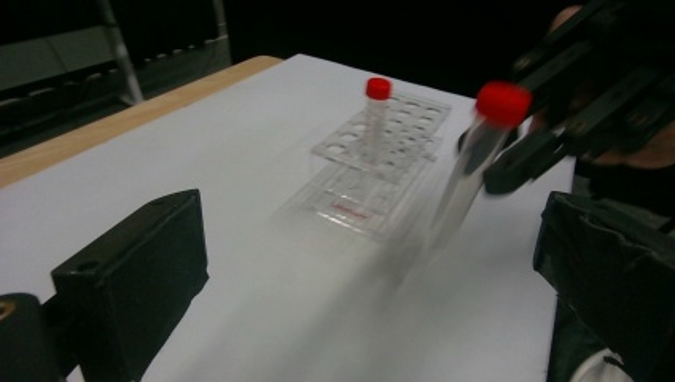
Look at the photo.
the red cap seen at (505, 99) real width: 20 mm.
